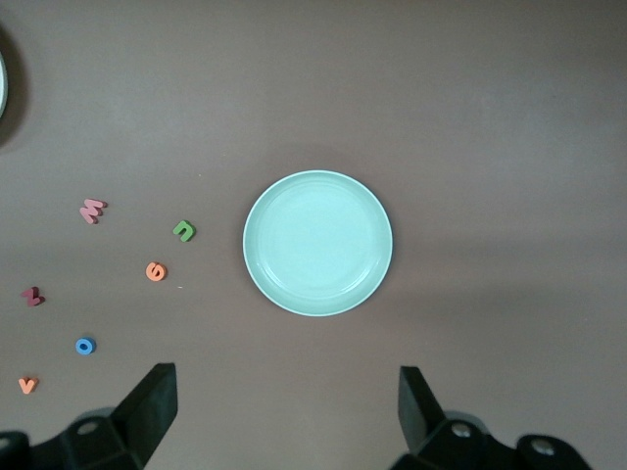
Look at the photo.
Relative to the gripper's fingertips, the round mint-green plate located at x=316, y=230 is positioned 1.6 centimeters to the right, 2.6 centimeters up and 36.2 centimeters forward.
